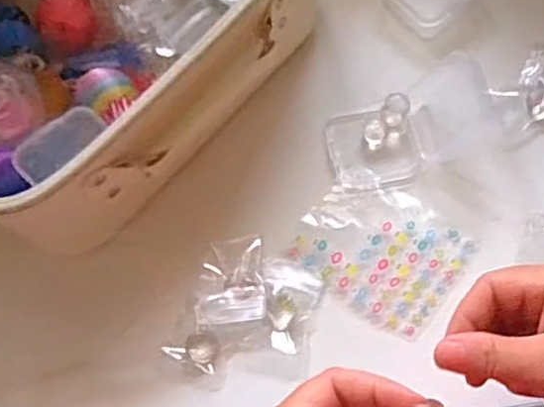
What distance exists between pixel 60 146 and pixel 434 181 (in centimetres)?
23.0

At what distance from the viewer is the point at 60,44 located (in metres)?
0.439

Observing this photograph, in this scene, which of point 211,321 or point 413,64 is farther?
point 413,64

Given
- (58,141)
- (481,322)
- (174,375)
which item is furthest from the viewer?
(58,141)

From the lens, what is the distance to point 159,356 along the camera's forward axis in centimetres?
37.9

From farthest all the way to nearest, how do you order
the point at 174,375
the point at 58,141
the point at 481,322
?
the point at 58,141
the point at 174,375
the point at 481,322

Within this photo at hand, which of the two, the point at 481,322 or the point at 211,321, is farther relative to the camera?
the point at 211,321

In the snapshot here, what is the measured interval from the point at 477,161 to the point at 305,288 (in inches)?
5.43

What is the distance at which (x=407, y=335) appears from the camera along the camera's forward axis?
0.362 metres

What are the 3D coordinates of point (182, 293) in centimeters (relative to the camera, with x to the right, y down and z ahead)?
(-5.2, 5.5, 39.1)

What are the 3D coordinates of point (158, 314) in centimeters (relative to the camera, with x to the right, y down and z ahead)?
(-6.5, 6.6, 38.8)

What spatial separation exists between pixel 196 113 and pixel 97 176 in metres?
0.066

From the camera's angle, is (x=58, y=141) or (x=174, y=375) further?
(x=58, y=141)

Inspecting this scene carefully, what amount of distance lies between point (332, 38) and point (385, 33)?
0.037 meters

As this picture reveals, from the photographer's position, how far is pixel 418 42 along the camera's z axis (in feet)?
1.417

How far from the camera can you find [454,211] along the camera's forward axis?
1.269ft

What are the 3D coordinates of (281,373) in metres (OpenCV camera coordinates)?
(0.006, 0.099, 0.365)

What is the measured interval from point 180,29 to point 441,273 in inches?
9.05

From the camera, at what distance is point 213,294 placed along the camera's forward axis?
38.4 centimetres

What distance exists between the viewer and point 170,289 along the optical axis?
15.49 inches

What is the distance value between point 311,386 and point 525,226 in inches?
7.35

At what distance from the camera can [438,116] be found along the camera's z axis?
413 mm

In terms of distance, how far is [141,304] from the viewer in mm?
392
